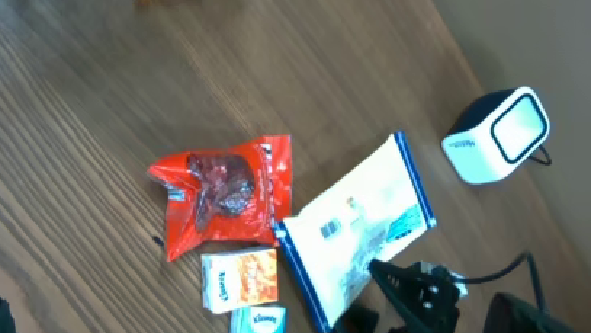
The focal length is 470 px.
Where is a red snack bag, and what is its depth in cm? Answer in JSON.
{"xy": [230, 186], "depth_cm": 42.6}
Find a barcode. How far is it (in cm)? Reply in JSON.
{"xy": [333, 226], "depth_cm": 53.0}
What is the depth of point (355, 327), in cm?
53.0
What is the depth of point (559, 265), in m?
0.786
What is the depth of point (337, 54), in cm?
57.3
